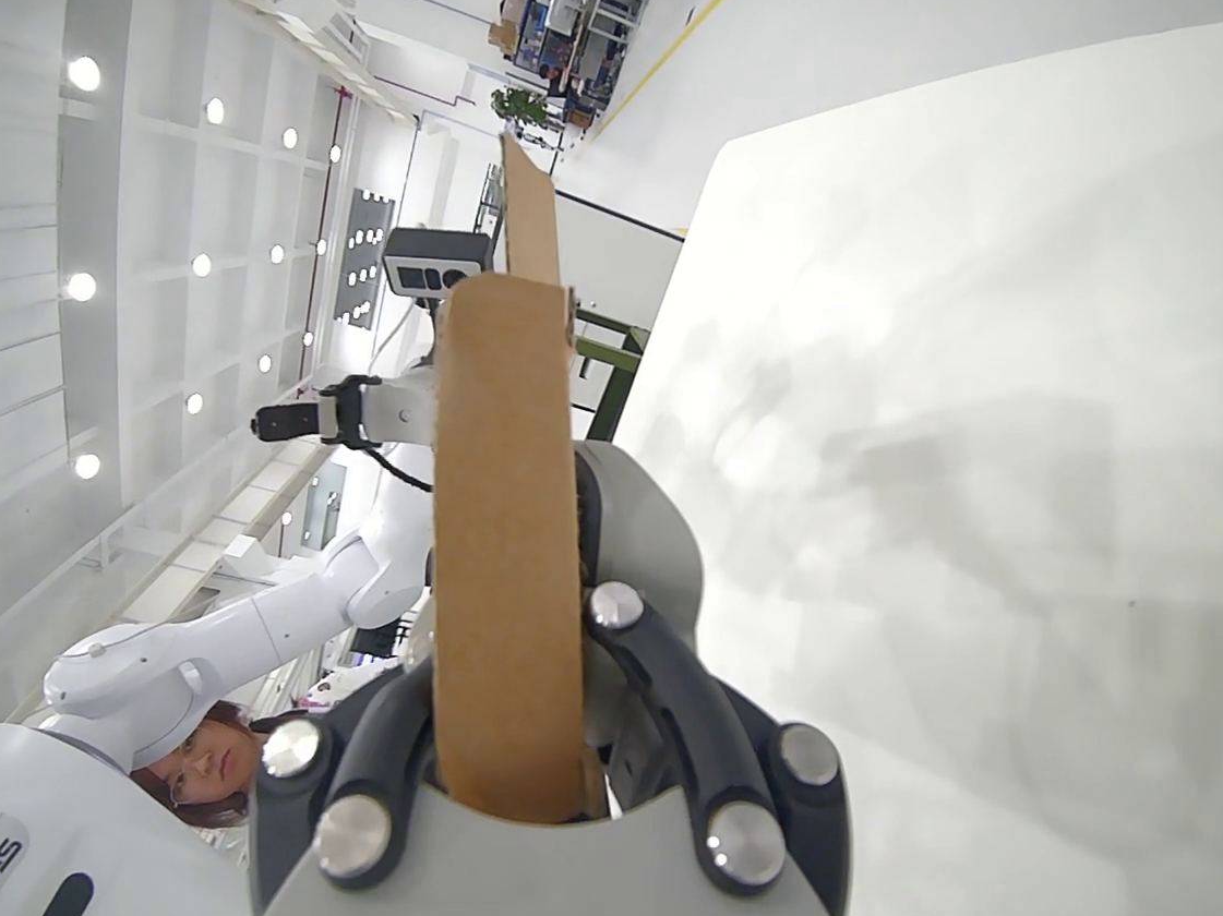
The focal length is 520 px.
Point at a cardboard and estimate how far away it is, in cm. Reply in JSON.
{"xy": [506, 642], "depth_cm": 7.4}
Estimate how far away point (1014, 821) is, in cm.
16.4
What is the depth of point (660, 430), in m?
0.564
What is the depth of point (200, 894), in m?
0.370
